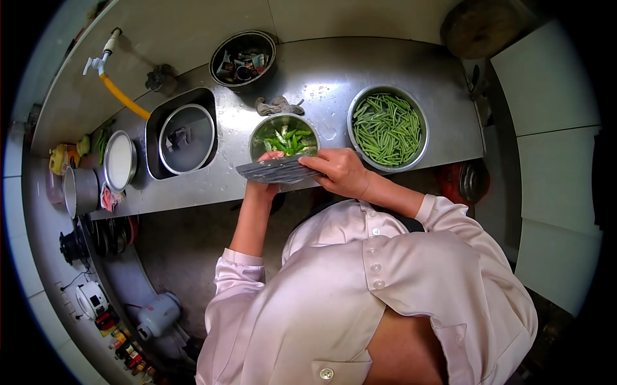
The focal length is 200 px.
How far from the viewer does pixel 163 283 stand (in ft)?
4.397

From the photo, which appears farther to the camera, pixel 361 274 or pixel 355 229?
pixel 355 229

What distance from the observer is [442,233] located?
0.704 ft

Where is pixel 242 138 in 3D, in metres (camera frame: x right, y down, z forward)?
(-0.204, -0.133, 0.594)

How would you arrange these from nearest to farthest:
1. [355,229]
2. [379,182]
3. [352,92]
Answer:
[355,229] → [379,182] → [352,92]

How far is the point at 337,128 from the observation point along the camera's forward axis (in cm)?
58.0

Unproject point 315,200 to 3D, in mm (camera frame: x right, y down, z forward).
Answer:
(54, 129, 1308)

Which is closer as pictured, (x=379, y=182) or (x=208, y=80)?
(x=379, y=182)

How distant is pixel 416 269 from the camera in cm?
17.5

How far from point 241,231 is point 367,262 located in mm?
257

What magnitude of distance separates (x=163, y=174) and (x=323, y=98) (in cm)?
74.6

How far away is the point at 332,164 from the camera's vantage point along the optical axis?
1.072 feet

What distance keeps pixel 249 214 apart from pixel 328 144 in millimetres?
319

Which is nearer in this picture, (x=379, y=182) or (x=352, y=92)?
(x=379, y=182)

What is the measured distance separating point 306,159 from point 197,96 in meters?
0.630

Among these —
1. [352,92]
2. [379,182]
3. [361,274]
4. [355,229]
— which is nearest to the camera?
[361,274]

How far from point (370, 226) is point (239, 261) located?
25.3 centimetres

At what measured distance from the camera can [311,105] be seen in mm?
580

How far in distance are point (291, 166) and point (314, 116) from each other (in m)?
0.283

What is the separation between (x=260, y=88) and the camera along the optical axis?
58.9cm

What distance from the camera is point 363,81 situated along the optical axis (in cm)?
58.0

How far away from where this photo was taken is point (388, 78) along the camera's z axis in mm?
575

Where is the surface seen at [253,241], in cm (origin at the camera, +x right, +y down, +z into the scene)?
(-10.7, 12.2, 37.5)
